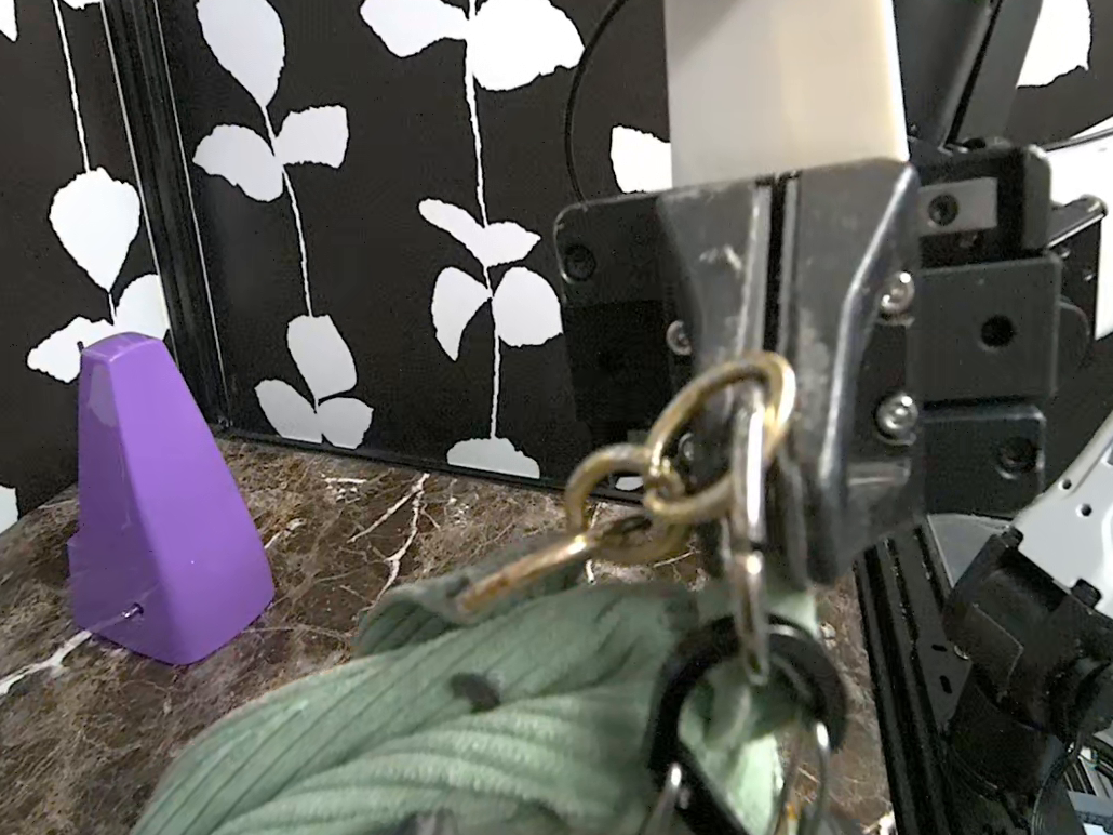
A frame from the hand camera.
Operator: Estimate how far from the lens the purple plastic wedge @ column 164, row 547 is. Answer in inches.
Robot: 18.5 in.
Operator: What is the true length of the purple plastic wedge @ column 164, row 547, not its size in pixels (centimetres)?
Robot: 19.0 cm.
